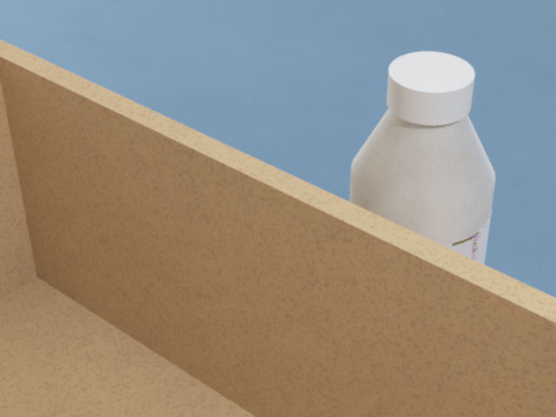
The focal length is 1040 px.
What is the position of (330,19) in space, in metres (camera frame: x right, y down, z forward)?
(0.036, -0.130, 0.719)

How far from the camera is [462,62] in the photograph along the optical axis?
1.219 feet

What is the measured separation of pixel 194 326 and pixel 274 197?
0.307 ft

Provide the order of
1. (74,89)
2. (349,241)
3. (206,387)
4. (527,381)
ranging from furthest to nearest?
(206,387), (74,89), (349,241), (527,381)

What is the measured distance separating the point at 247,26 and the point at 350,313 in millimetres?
399

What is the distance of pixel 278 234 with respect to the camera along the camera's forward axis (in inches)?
13.97

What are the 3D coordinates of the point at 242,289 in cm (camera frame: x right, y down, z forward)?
(-1.3, 3.0, 38.4)

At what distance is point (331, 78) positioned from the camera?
65.1 cm

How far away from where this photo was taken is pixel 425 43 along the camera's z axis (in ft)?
2.262

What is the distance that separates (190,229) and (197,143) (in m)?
0.038

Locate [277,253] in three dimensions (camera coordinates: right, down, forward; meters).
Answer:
(0.000, 0.015, 0.360)

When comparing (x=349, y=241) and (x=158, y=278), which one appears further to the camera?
(x=158, y=278)

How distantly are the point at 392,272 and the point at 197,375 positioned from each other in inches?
5.46

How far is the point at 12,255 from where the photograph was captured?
47.4 centimetres

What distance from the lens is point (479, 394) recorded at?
32.5 cm

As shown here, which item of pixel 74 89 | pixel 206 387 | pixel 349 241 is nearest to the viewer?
pixel 349 241

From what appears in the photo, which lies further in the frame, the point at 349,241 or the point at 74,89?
the point at 74,89

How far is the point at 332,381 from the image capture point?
1.226 feet

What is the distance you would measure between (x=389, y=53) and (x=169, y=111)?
0.155m

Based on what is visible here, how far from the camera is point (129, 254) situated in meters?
0.427

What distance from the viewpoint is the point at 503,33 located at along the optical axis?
0.700 meters

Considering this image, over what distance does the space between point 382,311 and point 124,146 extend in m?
0.121

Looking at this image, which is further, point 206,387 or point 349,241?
point 206,387
